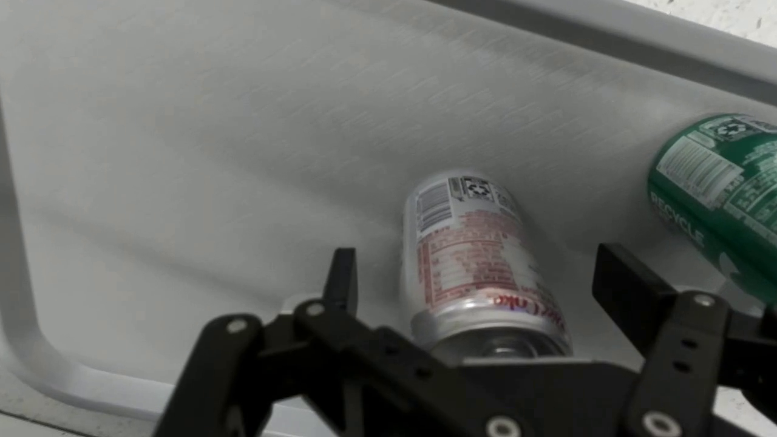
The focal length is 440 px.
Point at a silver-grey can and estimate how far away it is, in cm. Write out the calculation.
Pixel: (470, 249)
Edges: (403, 287), (532, 259)
Size in the image = √((532 − 403)² + (287 − 259)²) = 132 px
True size ≈ 4.8 cm
Distance = focal length × true size ÷ size in the image = 440 × 4.8 ÷ 132 = 16.0 cm
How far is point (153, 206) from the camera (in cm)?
22.8
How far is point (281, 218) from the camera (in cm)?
23.0
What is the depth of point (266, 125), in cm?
20.6
